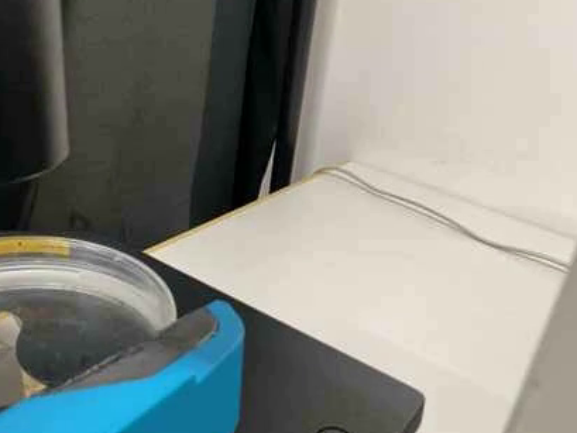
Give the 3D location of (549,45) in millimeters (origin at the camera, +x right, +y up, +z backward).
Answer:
(263, 172, -660)

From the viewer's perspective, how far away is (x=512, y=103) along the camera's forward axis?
698mm

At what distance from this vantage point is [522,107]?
0.694 m

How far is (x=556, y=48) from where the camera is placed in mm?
657

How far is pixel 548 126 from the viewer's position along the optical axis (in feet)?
2.255

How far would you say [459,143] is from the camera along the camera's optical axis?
0.747 metres

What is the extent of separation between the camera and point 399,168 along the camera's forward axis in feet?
2.630

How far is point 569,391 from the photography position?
2.83 inches

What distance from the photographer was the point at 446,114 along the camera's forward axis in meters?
0.745

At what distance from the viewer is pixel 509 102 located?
2.293 feet
